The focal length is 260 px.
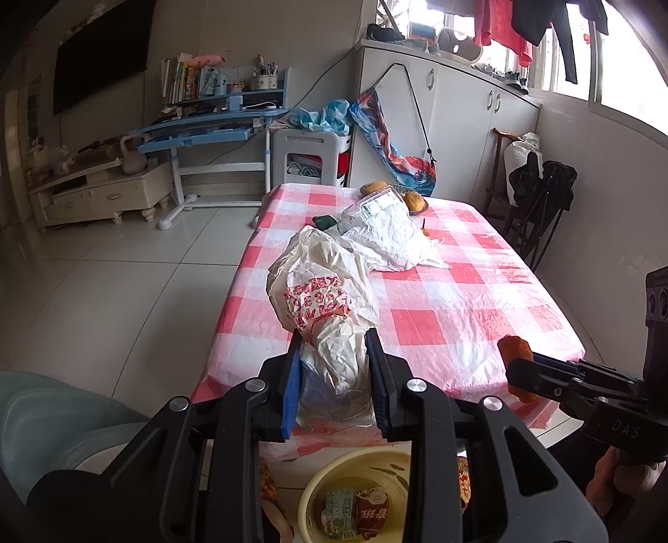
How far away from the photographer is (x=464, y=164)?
50.86 inches

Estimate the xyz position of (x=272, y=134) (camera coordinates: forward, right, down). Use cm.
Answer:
(117.1, -31.1, -70.9)

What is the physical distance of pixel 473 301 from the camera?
1.026ft

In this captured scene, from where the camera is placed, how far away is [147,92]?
41.17 inches

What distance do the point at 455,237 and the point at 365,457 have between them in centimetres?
41.7

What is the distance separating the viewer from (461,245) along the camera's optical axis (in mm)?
435

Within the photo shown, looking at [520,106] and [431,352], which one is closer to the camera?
[431,352]

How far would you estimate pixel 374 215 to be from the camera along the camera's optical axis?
0.36 meters

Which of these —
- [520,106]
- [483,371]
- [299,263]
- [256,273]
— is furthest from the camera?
[520,106]

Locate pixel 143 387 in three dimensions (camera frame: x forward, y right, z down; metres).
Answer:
(0.540, -0.546, 0.335)

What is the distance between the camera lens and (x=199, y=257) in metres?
1.04

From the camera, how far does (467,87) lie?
3.269 ft

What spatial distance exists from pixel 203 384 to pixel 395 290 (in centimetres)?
24.6

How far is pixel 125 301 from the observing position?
780mm

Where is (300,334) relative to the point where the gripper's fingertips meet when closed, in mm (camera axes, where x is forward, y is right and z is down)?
(-21, -14, -7)

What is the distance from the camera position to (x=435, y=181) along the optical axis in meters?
1.30

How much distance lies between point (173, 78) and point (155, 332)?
4.330ft

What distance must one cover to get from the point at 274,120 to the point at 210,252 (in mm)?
754

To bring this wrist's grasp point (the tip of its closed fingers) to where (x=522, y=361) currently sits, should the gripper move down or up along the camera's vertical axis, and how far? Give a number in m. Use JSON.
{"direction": "down", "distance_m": 0.020}

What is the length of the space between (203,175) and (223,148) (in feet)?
0.80

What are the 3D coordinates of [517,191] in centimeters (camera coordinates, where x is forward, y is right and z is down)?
(97.4, 90.8, -39.0)

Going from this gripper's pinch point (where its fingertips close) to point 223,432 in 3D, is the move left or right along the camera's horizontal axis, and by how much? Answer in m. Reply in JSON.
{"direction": "left", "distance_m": 0.029}

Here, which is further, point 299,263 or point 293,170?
point 293,170

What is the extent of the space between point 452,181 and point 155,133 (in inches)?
65.51

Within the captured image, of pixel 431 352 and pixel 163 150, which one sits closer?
pixel 431 352

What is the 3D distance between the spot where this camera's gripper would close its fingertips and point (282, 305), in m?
0.03

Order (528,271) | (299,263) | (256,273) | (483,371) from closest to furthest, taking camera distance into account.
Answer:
(299,263), (483,371), (256,273), (528,271)
